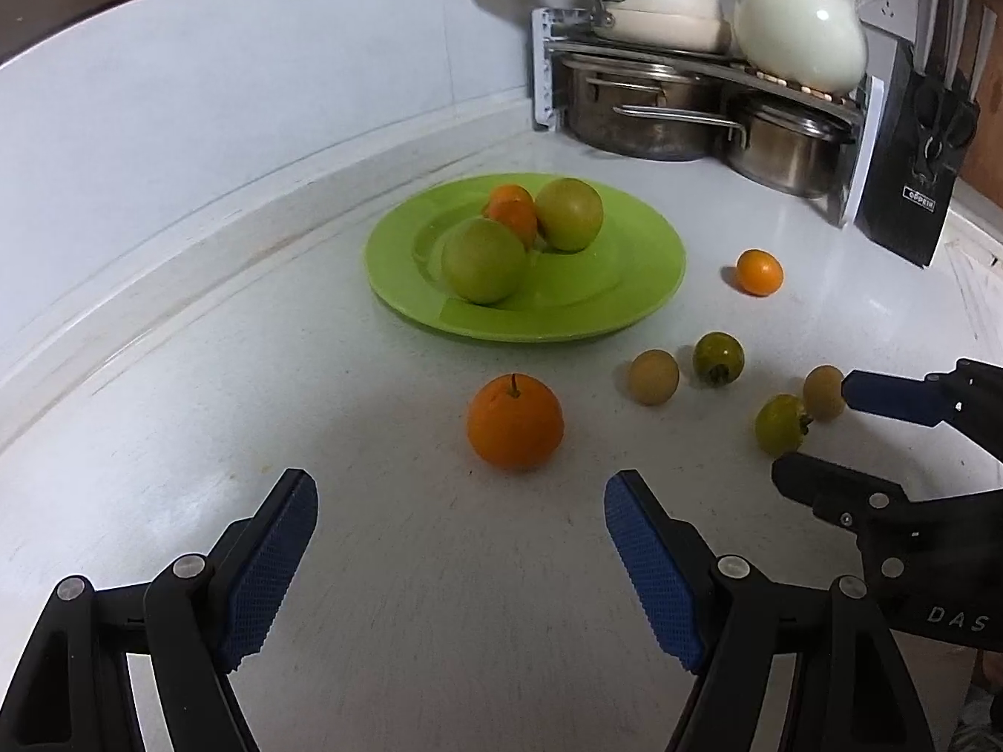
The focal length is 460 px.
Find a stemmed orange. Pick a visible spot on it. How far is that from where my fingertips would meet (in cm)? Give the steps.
Where the fingertips would meet: at (460, 473), depth ~ 13.1 cm
Stemmed orange: at (515, 422), depth ~ 17.5 cm
Forward = object depth - fingertip depth = 17.5 - 13.1 = 4.4 cm
Right of the fingertips ~ 2.1 cm
Down from the fingertips ~ -0.9 cm
Distance = sqrt(forward**2 + right**2 + down**2) = sqrt(4.4**2 + 2.1**2 + (-0.9)**2) = 5.0 cm
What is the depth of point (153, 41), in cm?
20.8
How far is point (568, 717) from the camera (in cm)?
11.6
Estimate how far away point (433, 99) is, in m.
0.427
